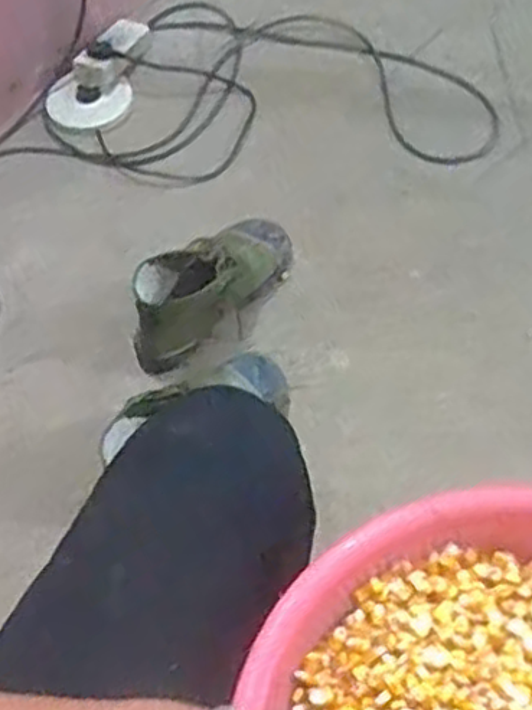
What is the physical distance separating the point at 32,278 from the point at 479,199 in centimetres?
58.7

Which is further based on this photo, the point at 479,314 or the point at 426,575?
the point at 479,314

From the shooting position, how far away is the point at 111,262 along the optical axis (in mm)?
1133

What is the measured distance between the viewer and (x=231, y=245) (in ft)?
3.638

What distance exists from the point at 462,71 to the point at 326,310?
0.495 metres

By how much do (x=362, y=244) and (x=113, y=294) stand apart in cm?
31.9

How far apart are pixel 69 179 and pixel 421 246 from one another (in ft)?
1.578

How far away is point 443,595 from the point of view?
0.475 meters

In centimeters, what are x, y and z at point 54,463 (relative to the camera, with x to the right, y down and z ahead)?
(-23.6, 12.1, 97.7)

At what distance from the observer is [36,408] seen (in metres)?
1.032

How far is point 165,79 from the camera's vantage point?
4.379 feet

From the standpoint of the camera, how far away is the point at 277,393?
1.011m

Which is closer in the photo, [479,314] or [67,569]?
[67,569]

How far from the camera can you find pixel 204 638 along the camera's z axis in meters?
0.471

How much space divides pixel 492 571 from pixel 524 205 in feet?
2.602

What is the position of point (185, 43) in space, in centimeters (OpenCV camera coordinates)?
(-12.4, -47.4, 137.2)

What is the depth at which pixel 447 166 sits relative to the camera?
1226mm

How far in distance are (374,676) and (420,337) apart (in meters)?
0.663

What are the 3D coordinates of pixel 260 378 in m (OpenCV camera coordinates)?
(-0.007, 0.026, 0.997)

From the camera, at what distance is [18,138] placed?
1282mm

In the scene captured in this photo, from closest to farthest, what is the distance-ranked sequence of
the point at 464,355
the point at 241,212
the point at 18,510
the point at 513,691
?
the point at 513,691 < the point at 18,510 < the point at 464,355 < the point at 241,212

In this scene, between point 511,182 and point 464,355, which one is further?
point 511,182

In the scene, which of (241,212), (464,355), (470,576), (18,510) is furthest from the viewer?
(241,212)
